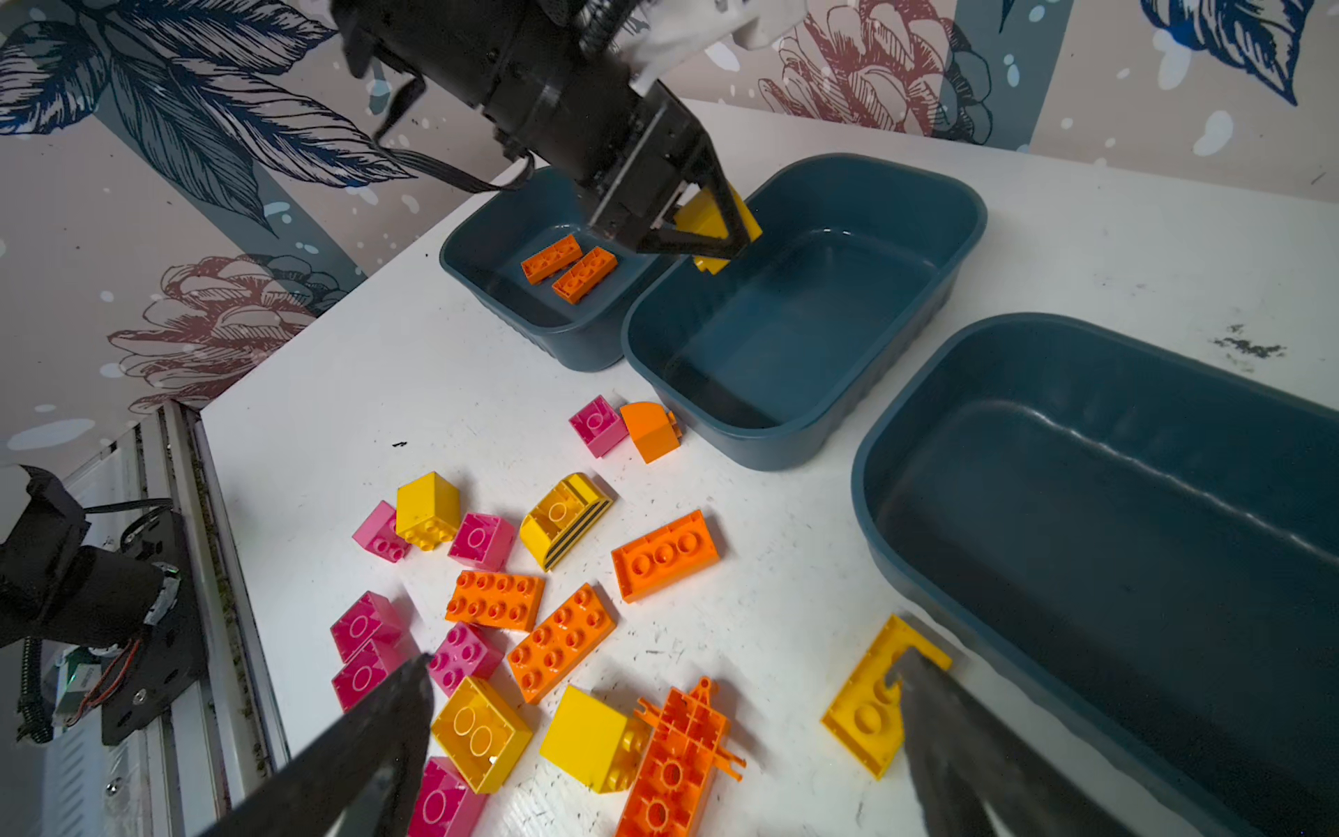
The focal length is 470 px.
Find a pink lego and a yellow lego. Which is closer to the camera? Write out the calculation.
Pink lego: pixel (374, 536), depth ≈ 34.8 cm
Yellow lego: pixel (481, 730), depth ≈ 26.1 cm
Compare the depths: 26.1 < 34.8
Answer: yellow lego
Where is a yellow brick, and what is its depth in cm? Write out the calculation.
Position in the image: (597, 739)
Endpoints: (551, 723), (638, 765)
Span in the image = sqrt((638 - 551)^2 + (765 - 723)^2) = 97 px
Real span ≈ 4.9 cm
Depth = focal length * real span / span in the image = 470 * 4.9 / 97 = 23.7 cm
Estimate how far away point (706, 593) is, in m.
0.288
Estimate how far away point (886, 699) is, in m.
0.228
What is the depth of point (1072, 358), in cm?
25.1
